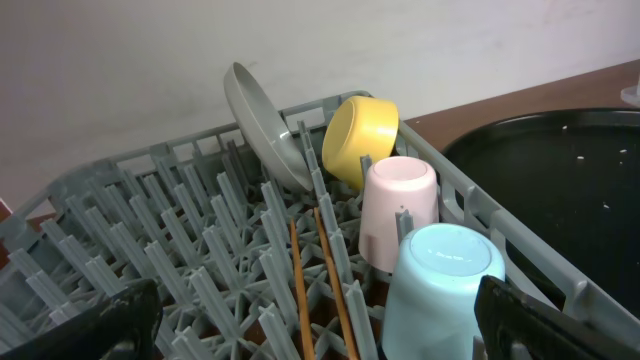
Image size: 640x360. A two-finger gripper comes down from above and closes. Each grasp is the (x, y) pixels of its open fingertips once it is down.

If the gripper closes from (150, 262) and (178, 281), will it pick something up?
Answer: Yes

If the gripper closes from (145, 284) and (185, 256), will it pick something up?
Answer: Yes

